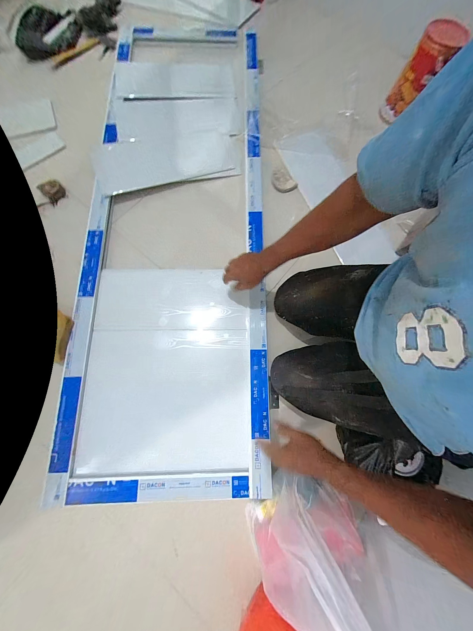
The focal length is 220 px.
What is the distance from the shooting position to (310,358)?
548 mm

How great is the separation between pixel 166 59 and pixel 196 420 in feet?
5.115

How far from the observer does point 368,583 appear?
469 mm

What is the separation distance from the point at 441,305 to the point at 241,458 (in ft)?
1.934

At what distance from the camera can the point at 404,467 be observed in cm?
52.6

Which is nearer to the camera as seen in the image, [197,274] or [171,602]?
[197,274]

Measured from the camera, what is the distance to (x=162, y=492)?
0.560 m

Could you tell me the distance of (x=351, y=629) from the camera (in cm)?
38.6

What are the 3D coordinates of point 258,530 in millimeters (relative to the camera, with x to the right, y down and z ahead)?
(54, 537, 550)

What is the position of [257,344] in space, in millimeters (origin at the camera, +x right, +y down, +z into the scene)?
(63, 88, 672)

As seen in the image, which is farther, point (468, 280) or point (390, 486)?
point (390, 486)

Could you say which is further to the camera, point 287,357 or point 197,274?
point 197,274

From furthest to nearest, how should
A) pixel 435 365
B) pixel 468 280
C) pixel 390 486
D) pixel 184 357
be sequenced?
pixel 184 357, pixel 390 486, pixel 435 365, pixel 468 280

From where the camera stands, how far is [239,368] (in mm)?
670

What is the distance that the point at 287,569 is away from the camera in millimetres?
484

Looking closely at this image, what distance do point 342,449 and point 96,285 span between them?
87.6 cm

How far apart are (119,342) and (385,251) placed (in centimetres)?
104.0

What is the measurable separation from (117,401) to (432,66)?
61.43 inches

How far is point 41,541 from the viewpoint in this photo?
0.943 meters

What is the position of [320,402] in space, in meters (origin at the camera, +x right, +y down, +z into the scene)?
(0.188, 0.194, 0.493)

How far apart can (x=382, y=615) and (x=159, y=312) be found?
82.9 centimetres

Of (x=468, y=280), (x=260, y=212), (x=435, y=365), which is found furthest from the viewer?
(x=260, y=212)

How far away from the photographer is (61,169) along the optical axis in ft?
2.814
